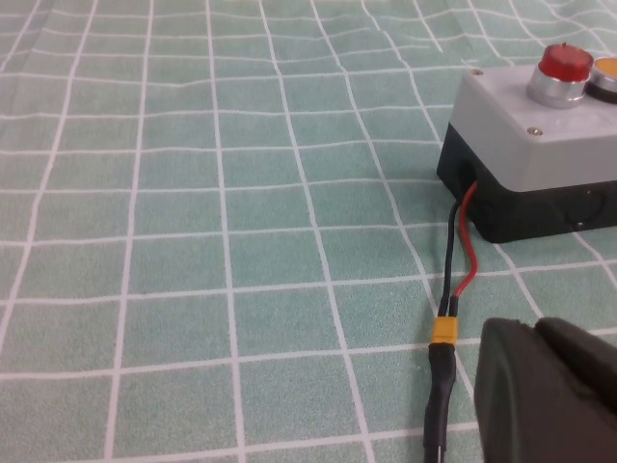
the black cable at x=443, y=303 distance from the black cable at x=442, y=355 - 1.3 in
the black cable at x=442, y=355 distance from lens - 9.7 in
